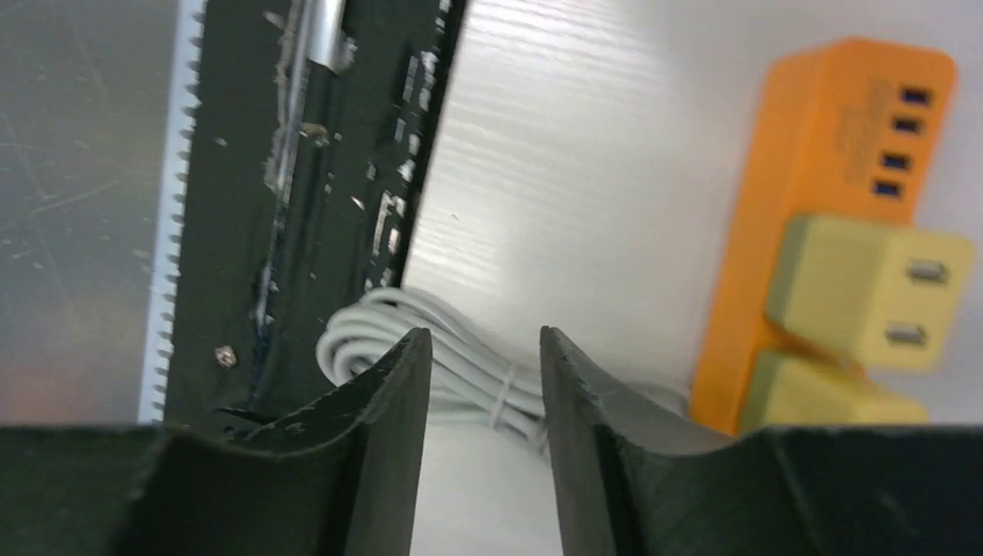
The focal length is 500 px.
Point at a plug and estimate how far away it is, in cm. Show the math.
Location: (868, 278)
Edge pixels: (848, 357), (884, 224)
Span in pixels = √((884 − 848)² + (357 − 224)²) = 138 px
True span ≈ 3.8 cm
Distance = focal length × true span ÷ span in pixels = 500 × 3.8 ÷ 138 = 13.8 cm
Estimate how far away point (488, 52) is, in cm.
21.7
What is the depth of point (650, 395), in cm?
23.3
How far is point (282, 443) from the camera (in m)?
0.067
